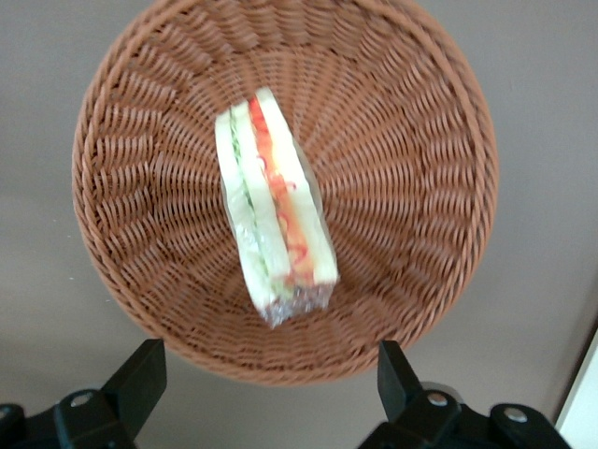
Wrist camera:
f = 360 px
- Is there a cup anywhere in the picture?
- No, there is no cup in view.
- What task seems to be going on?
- Picking or placing a sandwich in a basket
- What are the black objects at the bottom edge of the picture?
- Gripper fingers
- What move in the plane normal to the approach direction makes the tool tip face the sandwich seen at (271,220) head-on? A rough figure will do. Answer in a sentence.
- Relative to where the gripper currently aims, the sandwich seen at (271,220) lies 0 centimetres to the left and 5 centimetres up.
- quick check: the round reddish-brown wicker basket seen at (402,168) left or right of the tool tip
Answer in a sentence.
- Relative to the end effector, the round reddish-brown wicker basket seen at (402,168) falls on the right.
